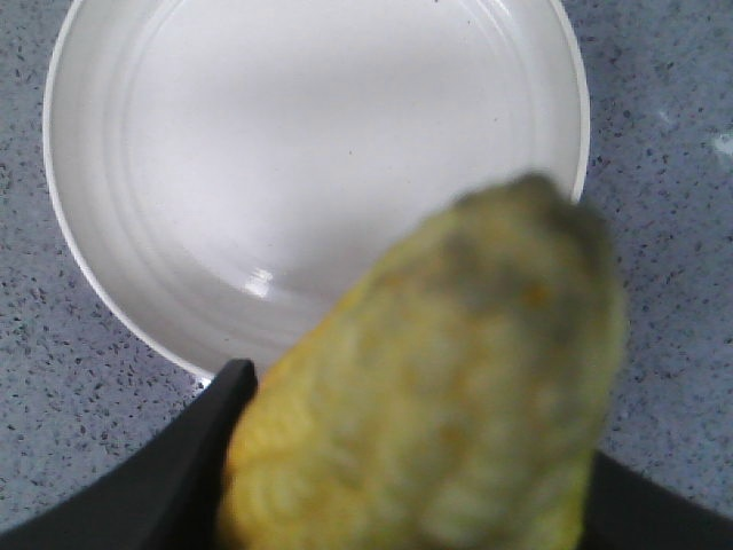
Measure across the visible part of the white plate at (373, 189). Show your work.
True span ≈ 19.0 cm
Edge pixels: (48, 189), (582, 189)
Span in the image = 582 − 48 = 534 px
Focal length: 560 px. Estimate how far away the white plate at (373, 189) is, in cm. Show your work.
Distance from the camera = focal length × true span ÷ span in the image = 560 × 19.0 ÷ 534 = 19.9 cm
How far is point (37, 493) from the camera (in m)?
0.23
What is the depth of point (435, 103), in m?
0.22
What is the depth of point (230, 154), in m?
0.22
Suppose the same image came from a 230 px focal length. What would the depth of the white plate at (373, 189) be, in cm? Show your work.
Distance from the camera = focal length × true span ÷ span in the image = 230 × 19.0 ÷ 534 = 8.2 cm
